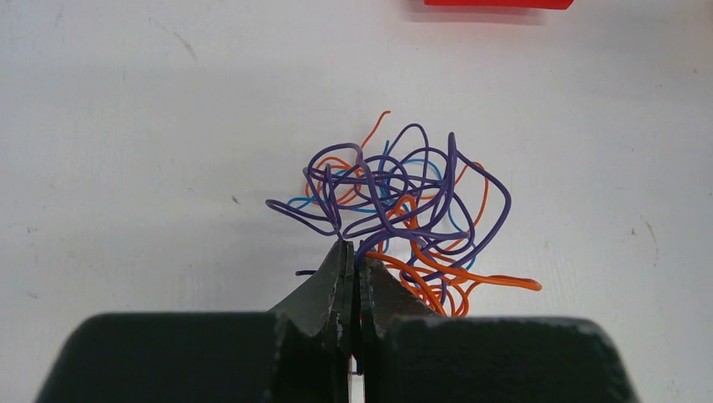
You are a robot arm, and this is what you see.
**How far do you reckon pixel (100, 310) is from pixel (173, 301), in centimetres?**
4.3 cm.

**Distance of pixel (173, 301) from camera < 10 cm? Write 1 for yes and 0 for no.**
0

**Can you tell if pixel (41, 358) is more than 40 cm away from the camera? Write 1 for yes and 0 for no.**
0

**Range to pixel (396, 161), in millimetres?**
265 mm.

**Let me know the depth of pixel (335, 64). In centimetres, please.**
28.0 cm.

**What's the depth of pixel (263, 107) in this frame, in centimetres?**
26.5 cm.

